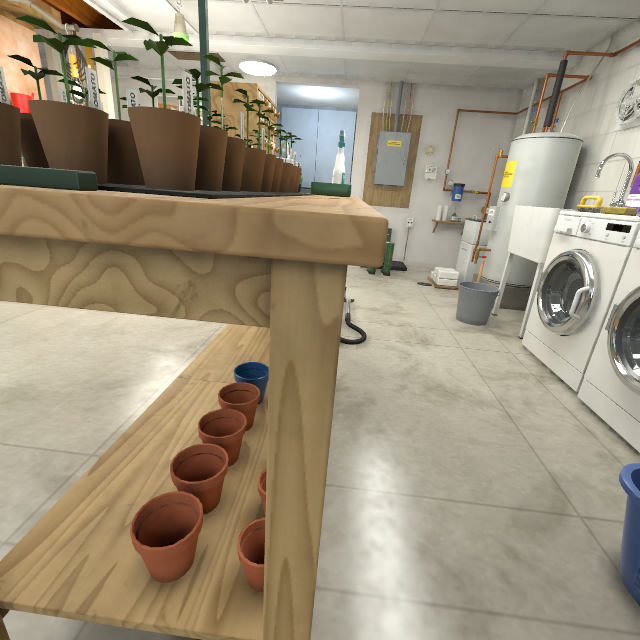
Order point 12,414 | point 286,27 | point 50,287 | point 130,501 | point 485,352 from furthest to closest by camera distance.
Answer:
point 286,27, point 485,352, point 12,414, point 130,501, point 50,287

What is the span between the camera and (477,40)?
9.383ft

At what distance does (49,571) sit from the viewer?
0.61 m

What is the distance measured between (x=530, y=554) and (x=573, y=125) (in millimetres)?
3457

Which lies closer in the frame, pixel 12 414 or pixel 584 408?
pixel 12 414

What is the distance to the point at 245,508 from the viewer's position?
0.76 m

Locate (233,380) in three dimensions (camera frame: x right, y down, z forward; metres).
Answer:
(-0.309, 0.216, 1.246)

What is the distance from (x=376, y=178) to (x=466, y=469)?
150.65 inches

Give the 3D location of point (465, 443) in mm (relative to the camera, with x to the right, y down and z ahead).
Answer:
(550, 467, 1321)

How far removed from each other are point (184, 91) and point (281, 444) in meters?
0.35

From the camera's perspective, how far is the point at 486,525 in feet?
3.25

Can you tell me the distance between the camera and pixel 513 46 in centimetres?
291.8

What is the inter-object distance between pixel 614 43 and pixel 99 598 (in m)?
4.08

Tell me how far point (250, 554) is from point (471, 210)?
15.373 feet

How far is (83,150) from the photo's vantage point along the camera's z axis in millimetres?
350

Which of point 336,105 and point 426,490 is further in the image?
point 336,105

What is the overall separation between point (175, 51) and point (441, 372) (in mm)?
4100

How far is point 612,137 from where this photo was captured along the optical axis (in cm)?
250.1

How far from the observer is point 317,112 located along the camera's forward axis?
17.908ft

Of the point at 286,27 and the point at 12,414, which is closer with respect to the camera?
the point at 12,414

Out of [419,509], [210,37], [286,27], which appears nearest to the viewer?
[419,509]

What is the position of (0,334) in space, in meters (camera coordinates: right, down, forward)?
(-1.741, 0.079, 1.903)

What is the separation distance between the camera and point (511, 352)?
7.132 ft
